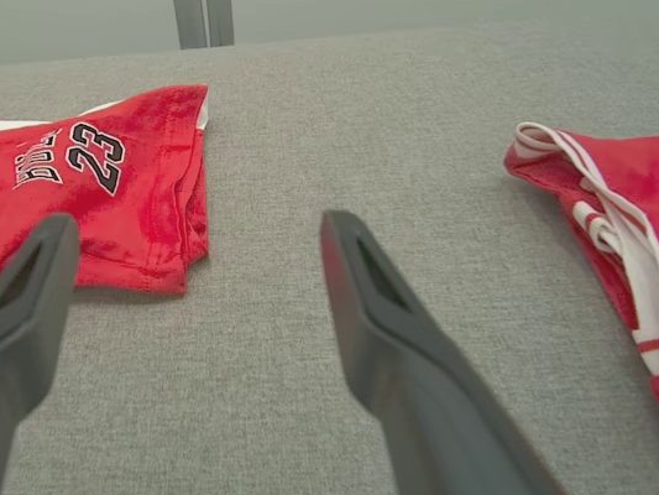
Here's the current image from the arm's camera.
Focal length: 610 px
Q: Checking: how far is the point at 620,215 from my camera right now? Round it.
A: 28cm
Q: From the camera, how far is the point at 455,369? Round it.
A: 8cm
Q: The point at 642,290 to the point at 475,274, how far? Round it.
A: 6cm
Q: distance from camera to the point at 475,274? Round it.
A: 29cm
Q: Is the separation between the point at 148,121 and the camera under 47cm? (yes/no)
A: yes
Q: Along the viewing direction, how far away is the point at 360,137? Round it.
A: 36cm
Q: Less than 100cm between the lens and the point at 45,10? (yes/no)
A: yes
